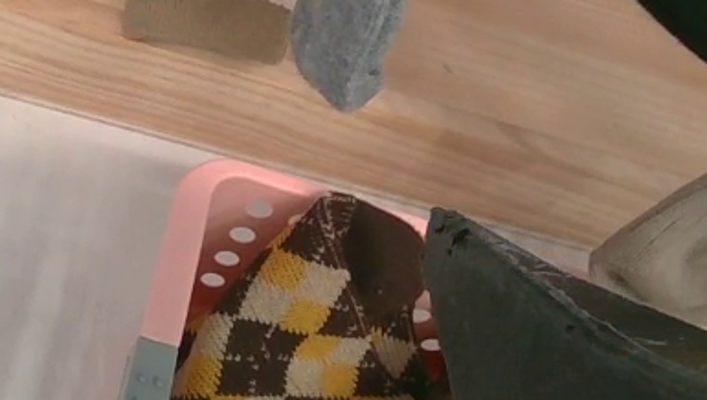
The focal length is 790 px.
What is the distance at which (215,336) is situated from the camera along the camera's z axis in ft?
0.774

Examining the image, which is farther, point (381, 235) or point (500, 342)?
point (381, 235)

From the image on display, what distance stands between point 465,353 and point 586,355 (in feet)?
0.133

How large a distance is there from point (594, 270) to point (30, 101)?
0.223 meters

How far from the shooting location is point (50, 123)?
1.032 ft

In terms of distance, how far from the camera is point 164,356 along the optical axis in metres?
0.203

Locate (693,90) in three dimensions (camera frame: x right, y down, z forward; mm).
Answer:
(207, -70, 536)

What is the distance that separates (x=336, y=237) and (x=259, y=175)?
3.0 centimetres

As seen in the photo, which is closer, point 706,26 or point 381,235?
point 706,26

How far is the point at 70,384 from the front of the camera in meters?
0.265

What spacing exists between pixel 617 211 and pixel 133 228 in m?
0.221

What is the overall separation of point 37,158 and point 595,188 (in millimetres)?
243

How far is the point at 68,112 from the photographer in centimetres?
32.1

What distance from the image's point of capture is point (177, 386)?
0.232 metres

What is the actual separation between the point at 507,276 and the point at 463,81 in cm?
33.6

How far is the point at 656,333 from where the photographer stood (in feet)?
0.317

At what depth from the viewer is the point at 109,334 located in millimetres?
280

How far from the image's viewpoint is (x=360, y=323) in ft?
0.832

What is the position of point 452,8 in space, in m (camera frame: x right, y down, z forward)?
(0.056, -0.113, 0.477)

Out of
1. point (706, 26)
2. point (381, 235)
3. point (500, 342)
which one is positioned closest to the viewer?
point (500, 342)

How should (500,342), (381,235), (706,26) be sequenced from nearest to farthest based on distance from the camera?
(500,342), (706,26), (381,235)

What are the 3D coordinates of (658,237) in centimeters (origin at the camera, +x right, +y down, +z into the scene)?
(7.9, 0.9, 23.2)
